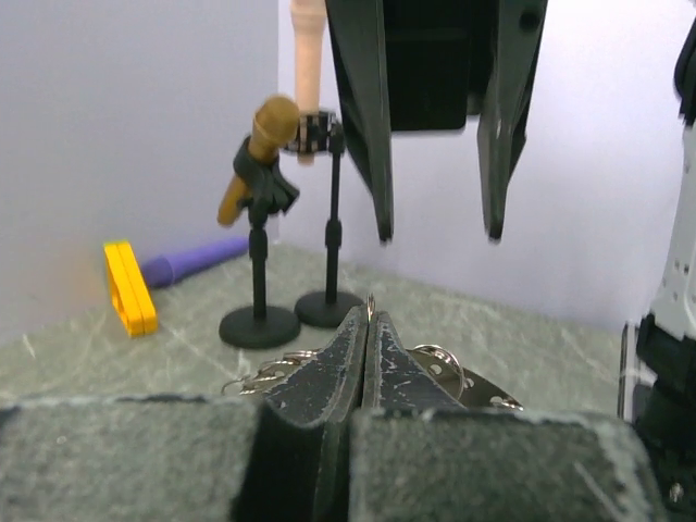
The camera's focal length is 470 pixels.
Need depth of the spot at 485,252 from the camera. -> approximately 815 millimetres
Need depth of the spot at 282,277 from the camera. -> approximately 852 millimetres
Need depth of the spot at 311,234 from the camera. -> approximately 1012 millimetres
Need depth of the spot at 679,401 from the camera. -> approximately 427 millimetres
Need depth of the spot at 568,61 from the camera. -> approximately 657 millimetres
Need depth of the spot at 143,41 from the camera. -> approximately 688 millimetres
